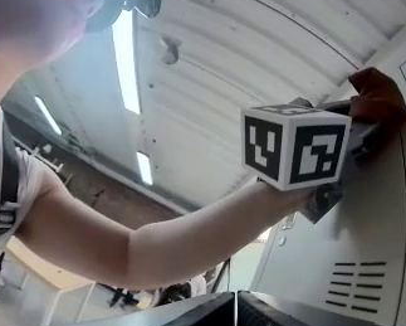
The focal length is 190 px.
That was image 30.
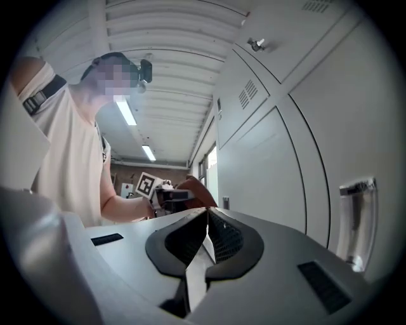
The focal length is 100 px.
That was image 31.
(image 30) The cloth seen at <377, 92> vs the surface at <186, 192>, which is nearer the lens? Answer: The cloth seen at <377, 92>
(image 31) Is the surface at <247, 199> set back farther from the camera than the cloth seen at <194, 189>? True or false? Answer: False
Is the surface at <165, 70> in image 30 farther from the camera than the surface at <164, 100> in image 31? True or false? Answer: True
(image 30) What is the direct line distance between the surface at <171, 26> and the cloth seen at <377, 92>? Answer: 1.7 m
